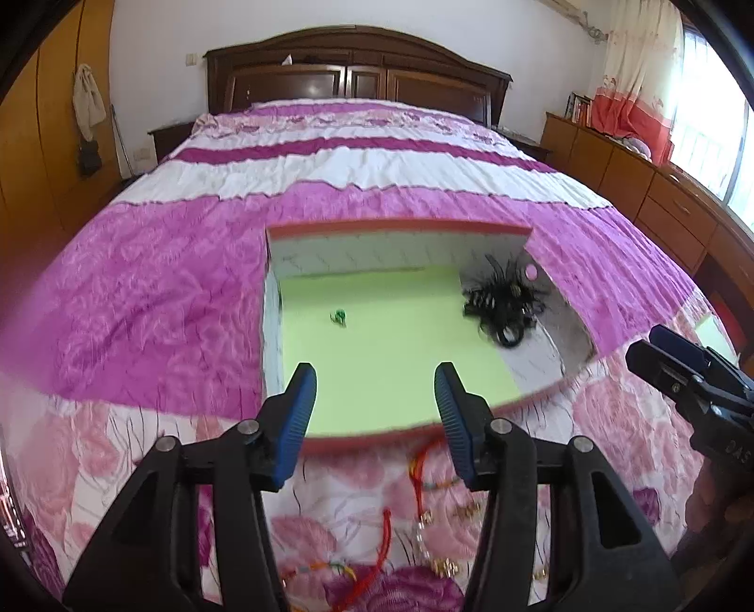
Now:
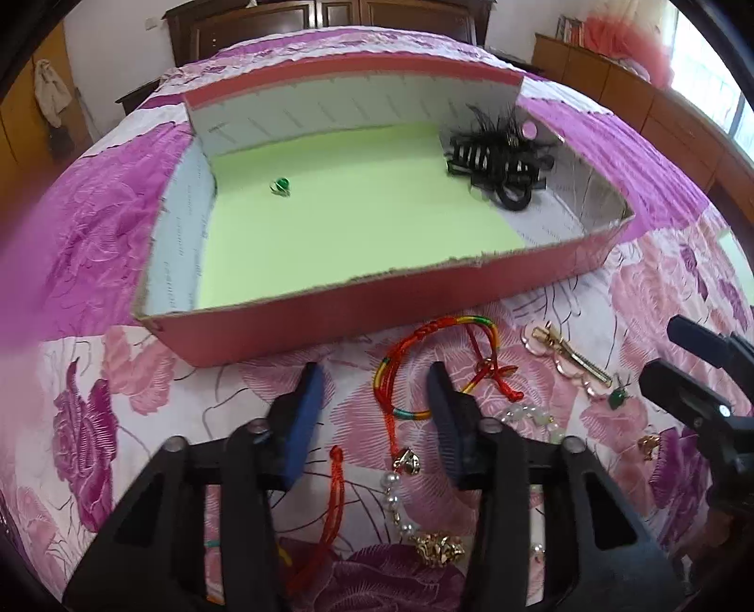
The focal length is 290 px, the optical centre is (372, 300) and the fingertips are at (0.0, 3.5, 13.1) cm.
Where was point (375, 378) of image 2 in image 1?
[410, 468]
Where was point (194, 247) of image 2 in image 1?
[275, 364]
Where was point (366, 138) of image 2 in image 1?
[404, 278]
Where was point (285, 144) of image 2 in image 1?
[342, 278]
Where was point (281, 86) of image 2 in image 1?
[347, 235]
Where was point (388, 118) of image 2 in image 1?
[422, 262]
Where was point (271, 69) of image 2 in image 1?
[342, 222]
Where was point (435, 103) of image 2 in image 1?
[461, 252]
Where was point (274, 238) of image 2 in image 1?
[338, 366]
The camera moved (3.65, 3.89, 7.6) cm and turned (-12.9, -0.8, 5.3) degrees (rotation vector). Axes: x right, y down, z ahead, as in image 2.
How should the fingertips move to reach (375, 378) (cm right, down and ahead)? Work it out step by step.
Same point in image 1: (410, 468)
Lens distortion: too large to triangulate
Estimated depth ≈ 12.1 cm
Right of the camera = (x - centre x) * depth / focal length = (375 - 372) * 12.1 / 290 = 0.1 cm
Down from the camera = (y - centre y) * depth / focal length = (378 - 300) * 12.1 / 290 = 3.3 cm
Offset = (right, down, depth) - fingertips = (0.1, 3.3, 12.1) - (0.0, 3.5, 13.1) = (0.1, -0.2, -1.0) cm
Would closing now pinch that exact spot? yes
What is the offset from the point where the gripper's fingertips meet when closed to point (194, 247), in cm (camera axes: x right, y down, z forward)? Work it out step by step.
Same point in image 1: (275, 364)
Lens distortion: too large to triangulate
Estimated depth ≈ 14.9 cm
Right of the camera ≈ -10.7 cm
Down from the camera ≈ -3.2 cm
Offset = (right, down, depth) - fingertips = (-10.7, -3.2, 14.9) - (0.0, 3.5, 13.1) = (-10.7, -6.7, 1.8) cm
Would closing now pinch that exact spot? no
